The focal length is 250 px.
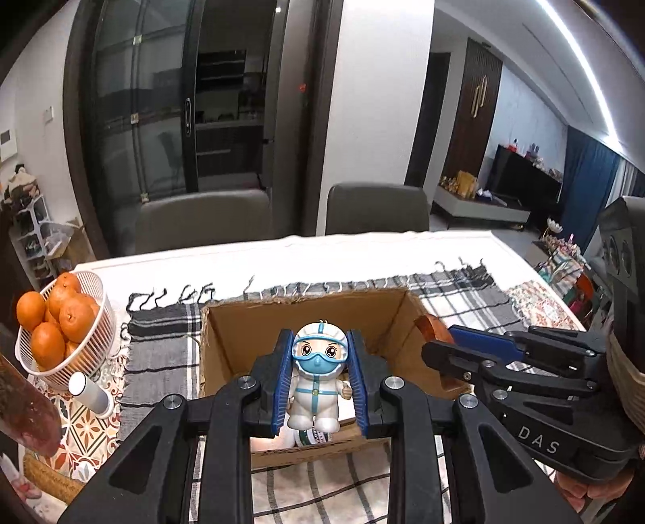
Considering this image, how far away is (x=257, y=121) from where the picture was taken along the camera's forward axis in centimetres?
262.6

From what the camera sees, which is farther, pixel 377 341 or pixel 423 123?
pixel 423 123

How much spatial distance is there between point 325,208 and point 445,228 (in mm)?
1594

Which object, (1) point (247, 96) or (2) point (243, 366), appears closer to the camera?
(2) point (243, 366)

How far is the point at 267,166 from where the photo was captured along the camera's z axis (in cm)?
147.6

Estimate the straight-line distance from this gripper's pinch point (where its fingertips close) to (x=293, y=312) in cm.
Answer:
13.1

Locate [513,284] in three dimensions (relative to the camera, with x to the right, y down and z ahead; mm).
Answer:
(580, 31, 576)

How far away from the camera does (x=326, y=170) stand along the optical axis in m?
1.355

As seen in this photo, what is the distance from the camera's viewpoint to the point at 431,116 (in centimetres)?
236.5

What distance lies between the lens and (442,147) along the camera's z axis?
2338 mm

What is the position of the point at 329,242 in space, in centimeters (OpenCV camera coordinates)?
(2.5, -8.1, 62.3)

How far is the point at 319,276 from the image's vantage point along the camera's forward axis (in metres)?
0.515

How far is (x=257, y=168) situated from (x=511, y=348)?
3.356 meters

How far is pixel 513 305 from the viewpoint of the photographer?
493 millimetres

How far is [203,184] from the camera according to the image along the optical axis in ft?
8.772

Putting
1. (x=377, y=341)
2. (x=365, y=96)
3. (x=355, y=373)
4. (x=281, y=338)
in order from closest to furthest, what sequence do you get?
(x=355, y=373)
(x=281, y=338)
(x=377, y=341)
(x=365, y=96)

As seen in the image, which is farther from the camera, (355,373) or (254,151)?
(254,151)

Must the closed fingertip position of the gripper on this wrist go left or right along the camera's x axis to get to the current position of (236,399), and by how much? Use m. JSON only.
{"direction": "left", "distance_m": 0.027}

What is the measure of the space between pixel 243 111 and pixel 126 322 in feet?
10.978

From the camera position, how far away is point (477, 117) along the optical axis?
195.9 cm

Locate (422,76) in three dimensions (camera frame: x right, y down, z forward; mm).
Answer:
(626, -1207, 1055)

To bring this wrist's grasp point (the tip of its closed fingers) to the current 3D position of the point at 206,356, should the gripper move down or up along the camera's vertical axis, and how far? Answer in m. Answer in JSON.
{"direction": "down", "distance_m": 0.036}

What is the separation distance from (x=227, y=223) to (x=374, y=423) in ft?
1.908

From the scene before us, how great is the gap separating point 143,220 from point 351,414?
60.9 cm

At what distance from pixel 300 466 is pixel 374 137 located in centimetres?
152.4

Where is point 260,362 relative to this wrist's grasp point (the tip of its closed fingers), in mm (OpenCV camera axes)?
(-24, 1, -37)

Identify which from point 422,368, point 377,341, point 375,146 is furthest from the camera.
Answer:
point 375,146
